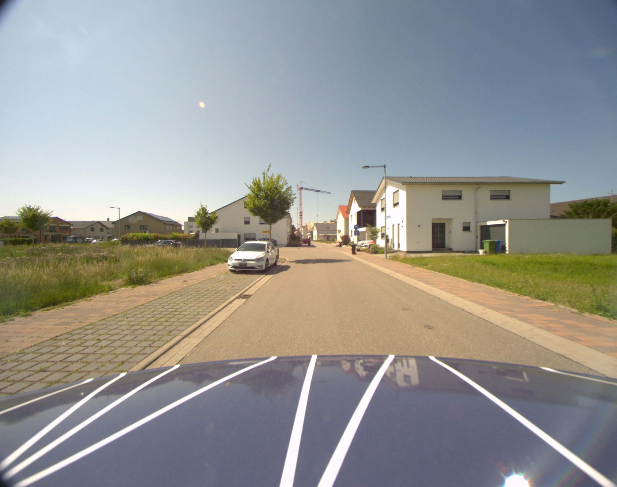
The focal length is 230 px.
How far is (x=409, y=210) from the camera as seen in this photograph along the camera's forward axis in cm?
1839

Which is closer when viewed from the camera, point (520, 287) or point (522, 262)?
point (520, 287)

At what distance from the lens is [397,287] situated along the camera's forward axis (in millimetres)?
7476

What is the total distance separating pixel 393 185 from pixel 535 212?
11.3 m

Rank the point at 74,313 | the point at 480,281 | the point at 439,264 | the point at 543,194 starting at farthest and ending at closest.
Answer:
the point at 543,194 → the point at 439,264 → the point at 480,281 → the point at 74,313

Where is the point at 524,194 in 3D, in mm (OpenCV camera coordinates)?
(17667, -3954, 18132)

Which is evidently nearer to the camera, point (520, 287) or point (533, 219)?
point (520, 287)

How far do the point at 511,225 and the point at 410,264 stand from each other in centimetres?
909

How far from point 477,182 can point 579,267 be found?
8.62 meters

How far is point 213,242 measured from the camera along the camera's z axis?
35904 millimetres

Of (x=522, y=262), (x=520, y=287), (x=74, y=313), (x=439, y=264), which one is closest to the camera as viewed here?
(x=74, y=313)

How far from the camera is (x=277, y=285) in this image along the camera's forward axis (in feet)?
28.1

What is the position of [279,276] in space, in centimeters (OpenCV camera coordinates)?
(-135, 152, 1067)

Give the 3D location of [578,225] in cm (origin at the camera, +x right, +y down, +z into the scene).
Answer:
(1858, -122, 1519)

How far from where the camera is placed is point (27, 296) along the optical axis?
522 centimetres

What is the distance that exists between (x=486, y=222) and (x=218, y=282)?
67.4 ft

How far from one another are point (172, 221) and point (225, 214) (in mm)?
48377

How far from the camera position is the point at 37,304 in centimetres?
517

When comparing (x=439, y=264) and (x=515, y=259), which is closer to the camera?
(x=439, y=264)

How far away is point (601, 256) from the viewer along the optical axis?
49.9 feet

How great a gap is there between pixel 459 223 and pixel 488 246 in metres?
3.34

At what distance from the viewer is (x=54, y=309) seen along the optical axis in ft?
17.4

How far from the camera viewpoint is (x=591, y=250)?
15226 millimetres
